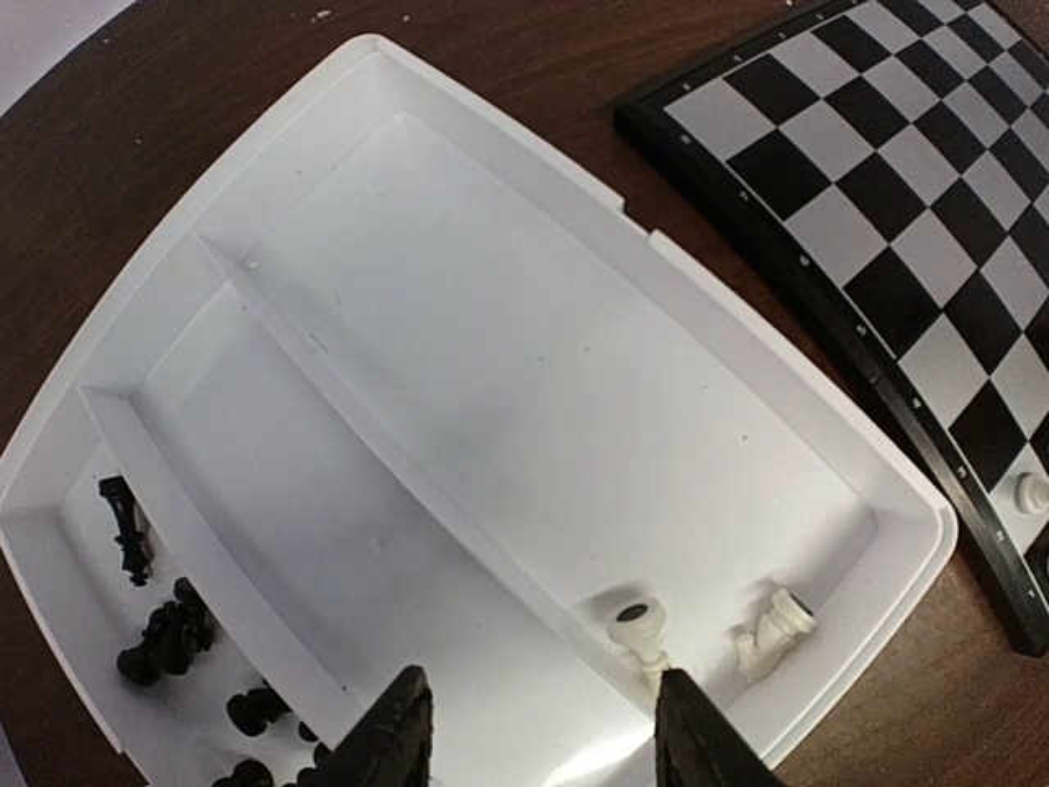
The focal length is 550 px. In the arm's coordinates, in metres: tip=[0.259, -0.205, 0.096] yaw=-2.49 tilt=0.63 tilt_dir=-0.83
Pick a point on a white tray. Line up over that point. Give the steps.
White tray: at (492, 328)
Spot straight below the gripper: (560, 627)
Error right in the picture ≈ -0.024 m
Error up in the picture ≈ 0.100 m
Picture right, in the arm's axes = (cos(yaw), sin(yaw)) = (cos(-2.49), sin(-2.49)) = (-0.795, -0.606)
Picture up, in the arm's axes = (-sin(yaw), cos(yaw)) = (0.606, -0.795)
Move = error right × picture right + error up × picture up = -0.024 × (-0.795, -0.606) + 0.100 × (0.606, -0.795) = (0.080, -0.065) m
Target = tip + move = (0.259, -0.205) + (0.080, -0.065) = (0.339, -0.270) m
Distance to move = √(0.080² + (-0.065)²) = 0.103 m
Lined up to begin with (within 0.02 m)? 0.103 ≥ 0.02, so no
